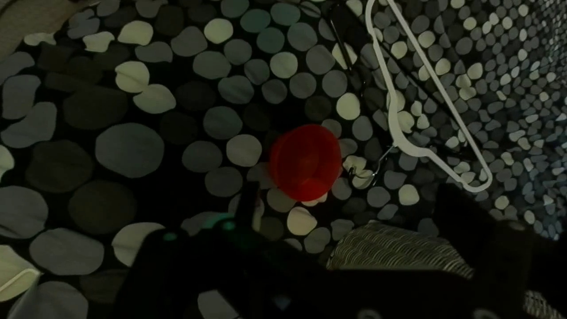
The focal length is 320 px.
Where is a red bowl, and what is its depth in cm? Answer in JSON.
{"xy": [306, 161], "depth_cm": 54.0}
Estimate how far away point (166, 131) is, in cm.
46.7
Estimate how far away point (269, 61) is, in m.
0.500
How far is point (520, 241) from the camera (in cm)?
10.8
